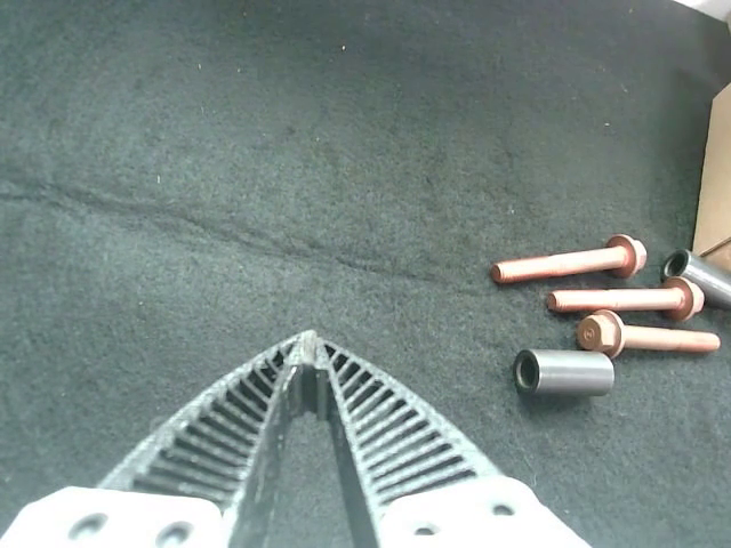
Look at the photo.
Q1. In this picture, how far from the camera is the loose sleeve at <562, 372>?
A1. 7.5 inches

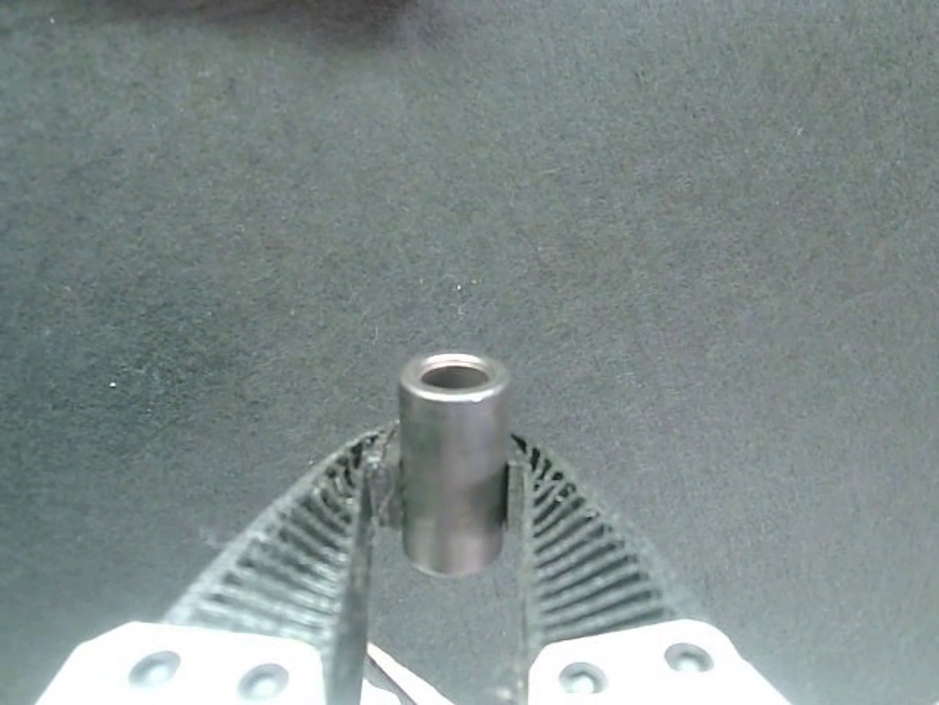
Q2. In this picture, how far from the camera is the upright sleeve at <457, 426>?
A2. 4.5 inches

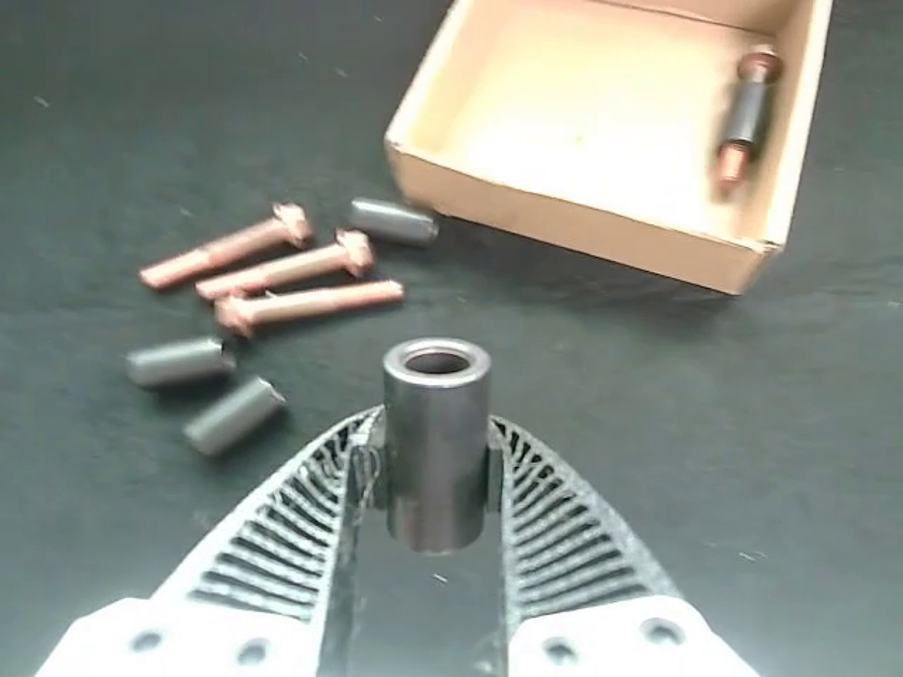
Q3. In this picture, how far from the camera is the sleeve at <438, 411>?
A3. 4.4 inches

